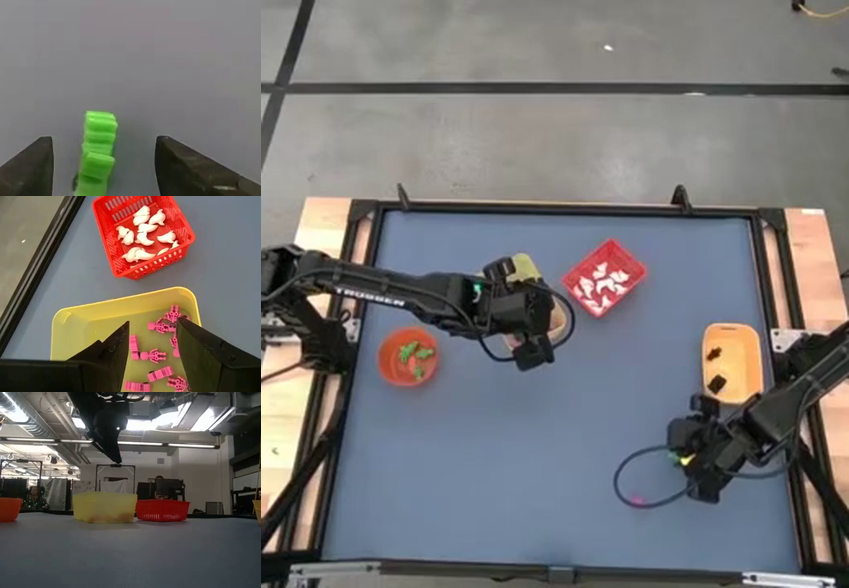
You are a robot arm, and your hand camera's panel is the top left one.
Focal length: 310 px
The z-distance from the camera to the green trinket at (97, 157) is 107mm.
Between the green trinket at (97, 157) and pixel (28, 33), the distance is 58mm.
Relative to the camera, pixel (201, 33) sits at a depth of 125mm.
Relative to the camera, pixel (81, 68) sits at a depth of 123mm.
